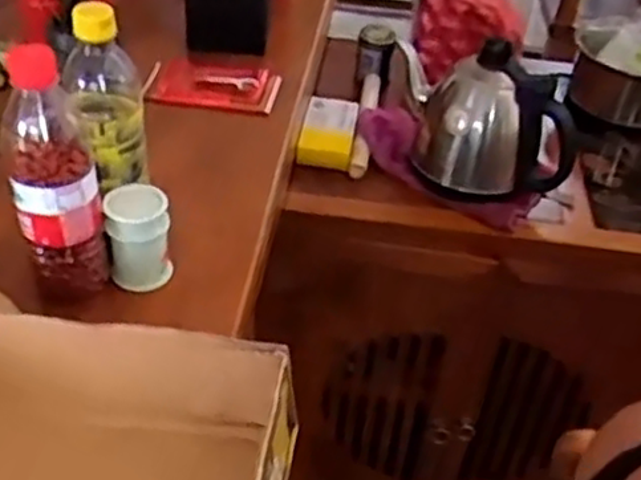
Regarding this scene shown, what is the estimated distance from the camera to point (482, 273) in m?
0.970

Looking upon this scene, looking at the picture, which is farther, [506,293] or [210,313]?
[506,293]

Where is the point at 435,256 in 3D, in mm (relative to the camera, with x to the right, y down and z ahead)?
(129, 19, 964)

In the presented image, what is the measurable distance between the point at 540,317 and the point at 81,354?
638mm

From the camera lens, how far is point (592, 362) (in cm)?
105.8

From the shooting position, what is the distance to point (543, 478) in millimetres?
1286

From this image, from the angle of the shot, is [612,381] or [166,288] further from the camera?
[612,381]

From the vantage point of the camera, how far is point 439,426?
1.154 metres

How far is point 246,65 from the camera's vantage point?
1026 mm

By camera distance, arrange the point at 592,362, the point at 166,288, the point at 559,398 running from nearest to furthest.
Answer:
the point at 166,288, the point at 592,362, the point at 559,398

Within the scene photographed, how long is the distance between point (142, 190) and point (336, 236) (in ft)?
0.984

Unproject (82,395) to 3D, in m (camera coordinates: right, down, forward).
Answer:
(-0.150, 0.098, 0.534)

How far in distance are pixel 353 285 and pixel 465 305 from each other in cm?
13.3

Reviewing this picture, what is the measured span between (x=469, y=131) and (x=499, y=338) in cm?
26.6

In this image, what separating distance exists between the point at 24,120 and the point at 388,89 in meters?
0.636

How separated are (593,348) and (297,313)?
36.4cm

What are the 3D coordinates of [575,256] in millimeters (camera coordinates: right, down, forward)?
(282, 19, 956)

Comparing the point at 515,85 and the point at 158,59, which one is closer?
the point at 515,85

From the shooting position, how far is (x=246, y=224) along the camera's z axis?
81.1cm

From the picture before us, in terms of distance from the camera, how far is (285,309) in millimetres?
1069

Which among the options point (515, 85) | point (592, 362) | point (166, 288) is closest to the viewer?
point (166, 288)

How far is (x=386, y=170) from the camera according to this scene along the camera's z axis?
1.009m

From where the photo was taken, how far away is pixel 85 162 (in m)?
0.660
